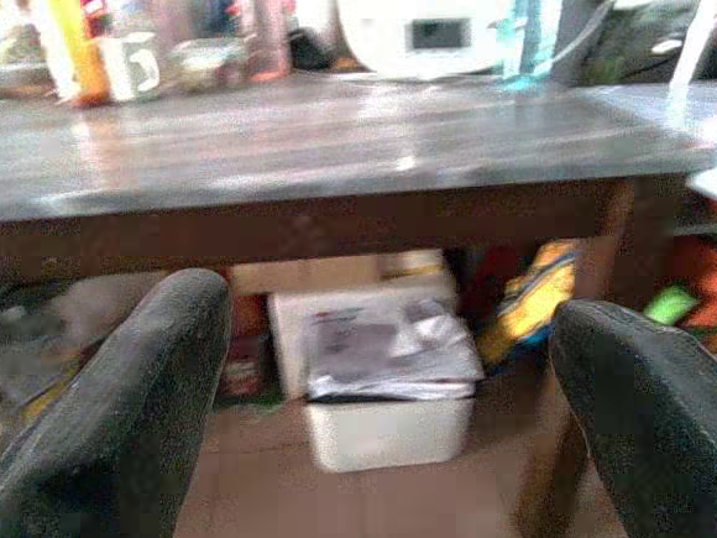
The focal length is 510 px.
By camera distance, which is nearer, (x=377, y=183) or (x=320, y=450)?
(x=377, y=183)

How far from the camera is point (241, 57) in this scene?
777mm

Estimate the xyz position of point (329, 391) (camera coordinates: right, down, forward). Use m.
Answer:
(-0.050, 0.210, 0.861)

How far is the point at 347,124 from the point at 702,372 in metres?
0.549

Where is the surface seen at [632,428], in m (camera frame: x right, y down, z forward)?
(0.041, 0.024, 0.074)

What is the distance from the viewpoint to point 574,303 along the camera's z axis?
3.89 inches

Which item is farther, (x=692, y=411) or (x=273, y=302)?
(x=273, y=302)

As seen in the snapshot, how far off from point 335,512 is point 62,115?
791 millimetres

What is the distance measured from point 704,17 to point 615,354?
901mm

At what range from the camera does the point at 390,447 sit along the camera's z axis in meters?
0.975

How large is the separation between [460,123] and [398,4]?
33.7cm

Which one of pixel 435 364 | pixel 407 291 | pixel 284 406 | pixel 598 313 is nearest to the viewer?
pixel 598 313

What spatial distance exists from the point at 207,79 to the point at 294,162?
38.5 centimetres

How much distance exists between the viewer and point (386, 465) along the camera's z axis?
39.91 inches

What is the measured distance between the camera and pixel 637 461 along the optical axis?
0.238ft

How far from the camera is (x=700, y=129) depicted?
0.528 meters

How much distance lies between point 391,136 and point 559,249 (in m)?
0.473

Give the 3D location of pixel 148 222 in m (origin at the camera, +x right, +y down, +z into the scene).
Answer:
(-0.182, -0.041, 0.439)

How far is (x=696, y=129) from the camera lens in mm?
529

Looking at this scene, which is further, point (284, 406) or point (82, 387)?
point (284, 406)

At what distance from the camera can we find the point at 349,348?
93.5 cm

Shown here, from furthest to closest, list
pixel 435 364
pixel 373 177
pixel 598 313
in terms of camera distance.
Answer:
pixel 435 364 → pixel 373 177 → pixel 598 313

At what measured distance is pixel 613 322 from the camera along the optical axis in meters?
0.084
